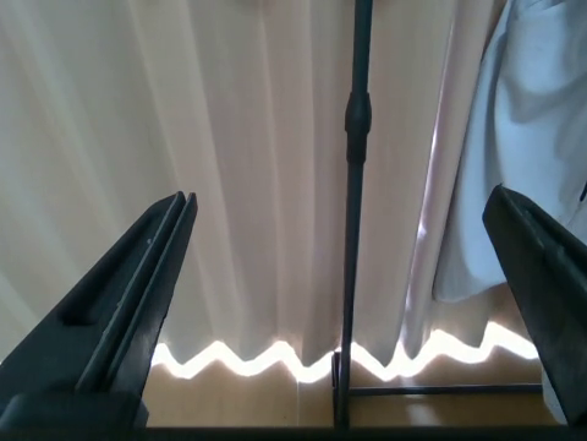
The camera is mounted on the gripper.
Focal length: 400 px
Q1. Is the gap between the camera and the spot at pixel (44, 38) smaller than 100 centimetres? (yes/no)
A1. yes

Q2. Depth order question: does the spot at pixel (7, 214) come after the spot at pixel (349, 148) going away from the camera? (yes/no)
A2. yes

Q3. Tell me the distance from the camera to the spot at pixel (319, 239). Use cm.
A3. 84.1

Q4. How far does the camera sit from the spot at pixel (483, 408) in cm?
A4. 99.1

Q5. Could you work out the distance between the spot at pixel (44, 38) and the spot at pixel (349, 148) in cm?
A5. 47.8

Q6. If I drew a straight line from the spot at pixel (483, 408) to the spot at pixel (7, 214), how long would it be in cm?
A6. 119.0

